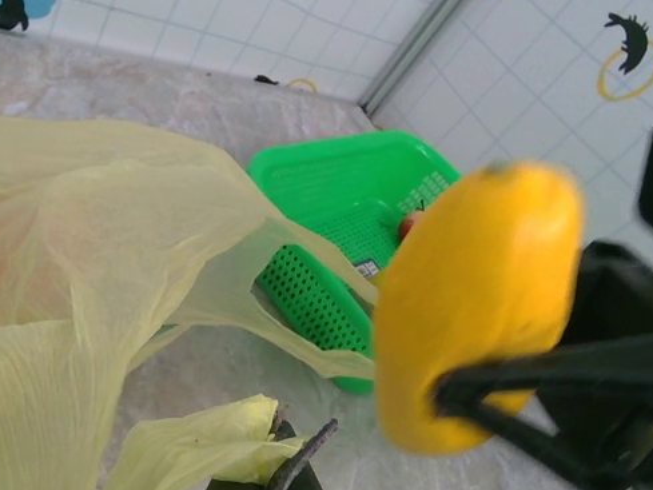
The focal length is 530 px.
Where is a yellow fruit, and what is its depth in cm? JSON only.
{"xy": [477, 286], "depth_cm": 15.0}
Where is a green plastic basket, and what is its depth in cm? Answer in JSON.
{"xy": [350, 190], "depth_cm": 65.9}
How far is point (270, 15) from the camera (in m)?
0.751
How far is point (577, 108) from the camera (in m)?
0.732
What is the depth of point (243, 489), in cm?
6.9
